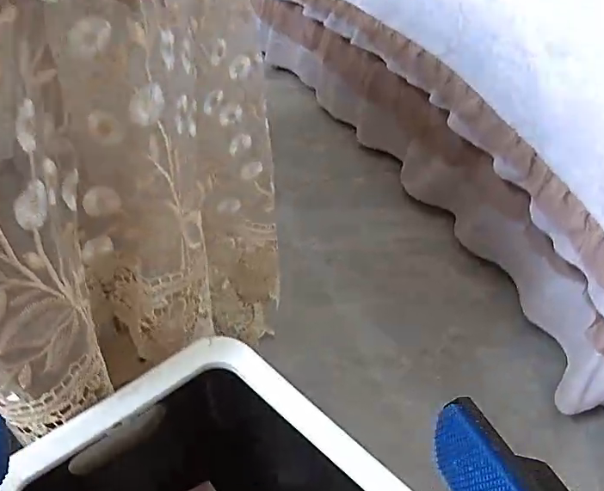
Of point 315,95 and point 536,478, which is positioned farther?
point 315,95

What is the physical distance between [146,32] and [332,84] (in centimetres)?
94.4

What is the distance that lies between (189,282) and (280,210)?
1.883 feet

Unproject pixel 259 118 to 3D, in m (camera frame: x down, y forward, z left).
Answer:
(-0.116, 0.473, 0.037)

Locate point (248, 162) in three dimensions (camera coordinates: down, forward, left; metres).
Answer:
(-0.077, 0.488, 0.049)

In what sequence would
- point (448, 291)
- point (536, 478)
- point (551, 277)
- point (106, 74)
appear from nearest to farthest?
point (536, 478) < point (106, 74) < point (551, 277) < point (448, 291)

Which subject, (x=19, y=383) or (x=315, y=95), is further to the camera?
(x=315, y=95)

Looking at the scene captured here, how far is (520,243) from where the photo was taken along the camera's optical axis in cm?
76.0

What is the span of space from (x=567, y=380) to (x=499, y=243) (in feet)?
0.82

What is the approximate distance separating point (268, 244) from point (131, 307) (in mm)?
225

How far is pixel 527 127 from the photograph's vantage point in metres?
0.67

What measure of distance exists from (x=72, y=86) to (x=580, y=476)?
731 mm

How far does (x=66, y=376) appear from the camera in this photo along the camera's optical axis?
0.925 ft

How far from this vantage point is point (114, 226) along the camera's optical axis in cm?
31.7

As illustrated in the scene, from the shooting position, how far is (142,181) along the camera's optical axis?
29.2cm

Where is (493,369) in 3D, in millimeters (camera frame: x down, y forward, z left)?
(176, 729, -285)

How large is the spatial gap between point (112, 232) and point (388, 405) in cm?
47.5

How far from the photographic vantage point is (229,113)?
0.44 meters

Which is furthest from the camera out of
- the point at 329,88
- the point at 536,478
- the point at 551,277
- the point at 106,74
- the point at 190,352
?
the point at 329,88

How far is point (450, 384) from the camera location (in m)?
0.70

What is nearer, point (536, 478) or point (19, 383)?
point (536, 478)

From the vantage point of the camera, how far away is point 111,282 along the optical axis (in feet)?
1.14

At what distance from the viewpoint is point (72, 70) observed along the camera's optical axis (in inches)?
8.92
